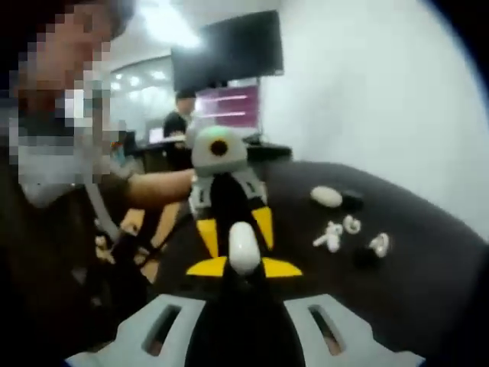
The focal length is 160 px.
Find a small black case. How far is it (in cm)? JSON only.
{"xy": [352, 201], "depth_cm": 25.6}
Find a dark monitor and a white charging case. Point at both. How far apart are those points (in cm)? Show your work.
Dark monitor: at (229, 50), depth ~ 55.6 cm
White charging case: at (244, 249), depth ~ 11.0 cm
Gap in the image plane ~ 67.1 cm
Depth gap = 55.6 - 11.0 = 44.6 cm
Straight-line distance = sqrt(gap in the image plane**2 + depth gap**2) = sqrt(67.1**2 + 44.6**2) = 80.6 cm
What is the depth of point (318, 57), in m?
0.742
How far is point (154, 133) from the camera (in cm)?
190.5
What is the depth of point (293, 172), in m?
0.511
